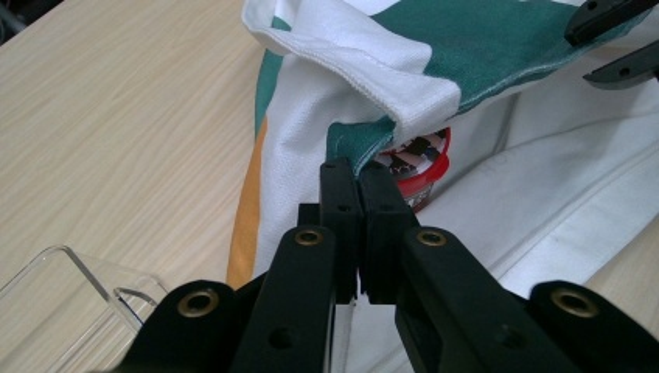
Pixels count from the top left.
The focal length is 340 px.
(1) Using depth, how far is the red-lidded jar at (420, 167) from point (554, 325)?
Solution: 112 mm.
(2) In terms of distance to the camera, which is greater: the red-lidded jar at (420, 167) or point (212, 167)?
Solution: Point (212, 167).
(3) distance camera point (554, 325)
Solution: 55 mm.
(4) How far is point (90, 237) from me, looking through this camera?
Solution: 250 mm.
(5) How far away does point (404, 247) sit from the point where this was shot?
Solution: 74 mm.
